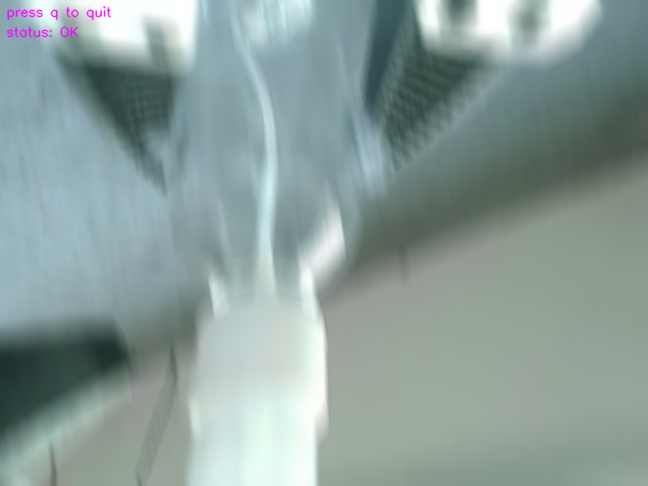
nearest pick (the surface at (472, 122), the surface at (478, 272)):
the surface at (472, 122)
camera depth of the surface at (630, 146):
0.39 m
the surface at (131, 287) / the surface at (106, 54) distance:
0.42 m
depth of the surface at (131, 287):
0.47 m
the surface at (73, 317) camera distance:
0.51 m
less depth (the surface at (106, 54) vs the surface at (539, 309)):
the surface at (106, 54)
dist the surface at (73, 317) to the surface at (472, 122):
0.46 m
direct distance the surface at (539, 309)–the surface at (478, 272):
0.07 m
